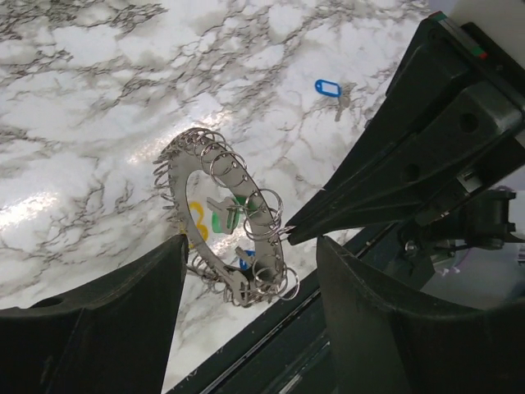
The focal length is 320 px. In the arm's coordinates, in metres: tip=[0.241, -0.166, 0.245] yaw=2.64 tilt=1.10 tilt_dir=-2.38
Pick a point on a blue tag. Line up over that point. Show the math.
Blue tag: at (326, 88)
Going straight down, the gripper lands at: (149, 244)
Offset right in the image: about 0.246 m
Offset up in the image: about 0.238 m
Image right, in the arm's axes = (cos(yaw), sin(yaw)) = (cos(2.64), sin(2.64)) = (-0.877, 0.481)
Image up, in the arm's axes = (-sin(yaw), cos(yaw)) = (-0.481, -0.877)
Move = offset right * image right + offset up * image up = 0.246 * (-0.877, 0.481) + 0.238 * (-0.481, -0.877) = (-0.330, -0.090) m
New position = tip + move = (0.241, -0.166) + (-0.330, -0.090) = (-0.089, -0.256) m
Length of the move = sqrt((-0.330)^2 + (-0.090)^2) = 0.342 m
Lined up before the move (within 0.02 m)? 0.342 >= 0.02, so no
